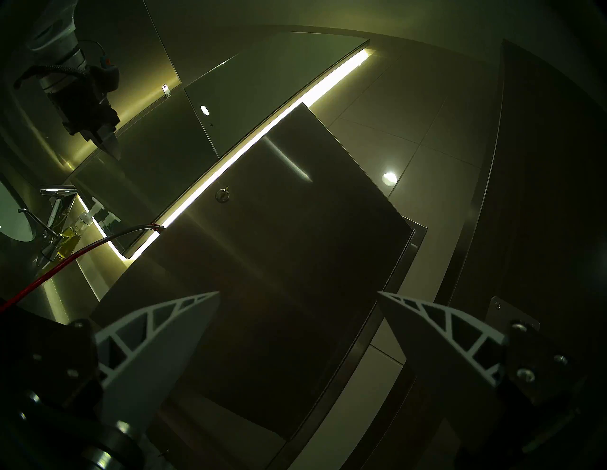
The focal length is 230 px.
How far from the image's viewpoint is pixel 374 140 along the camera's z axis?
721 mm

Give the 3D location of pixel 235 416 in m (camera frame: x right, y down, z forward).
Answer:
(-0.123, 0.352, 0.395)

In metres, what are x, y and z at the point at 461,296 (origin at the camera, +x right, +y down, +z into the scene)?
(0.179, 0.070, 0.234)

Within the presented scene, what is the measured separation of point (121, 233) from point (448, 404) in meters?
0.598

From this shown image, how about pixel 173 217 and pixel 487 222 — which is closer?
pixel 487 222

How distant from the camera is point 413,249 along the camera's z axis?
1.706 ft

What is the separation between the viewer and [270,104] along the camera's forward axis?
0.798 metres

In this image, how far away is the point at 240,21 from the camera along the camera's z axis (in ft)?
5.478

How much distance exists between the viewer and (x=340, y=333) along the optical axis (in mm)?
432

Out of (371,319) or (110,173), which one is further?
(110,173)

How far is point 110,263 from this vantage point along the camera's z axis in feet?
1.992

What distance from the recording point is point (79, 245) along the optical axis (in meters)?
0.632

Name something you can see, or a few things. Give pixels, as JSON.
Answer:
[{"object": "key", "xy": [222, 196]}]

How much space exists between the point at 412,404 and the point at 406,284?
32.5cm

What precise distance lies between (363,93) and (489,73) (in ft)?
2.404

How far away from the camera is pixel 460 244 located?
0.287 meters

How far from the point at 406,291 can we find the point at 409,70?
1014 mm

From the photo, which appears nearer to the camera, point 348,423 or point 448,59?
point 348,423
